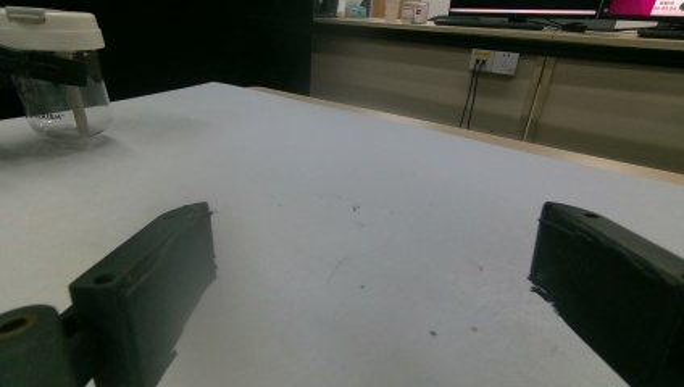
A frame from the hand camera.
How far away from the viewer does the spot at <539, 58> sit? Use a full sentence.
The spot at <539, 58> lies at roughly 126.4 centimetres from the camera.
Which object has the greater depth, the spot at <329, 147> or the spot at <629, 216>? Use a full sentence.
Of the spot at <329, 147> and the spot at <629, 216>, the one sitting further away is the spot at <329, 147>.
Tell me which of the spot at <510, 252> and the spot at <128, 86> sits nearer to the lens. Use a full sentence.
In this photo, of the spot at <510, 252> and the spot at <128, 86>, the one closer to the camera is the spot at <510, 252>.
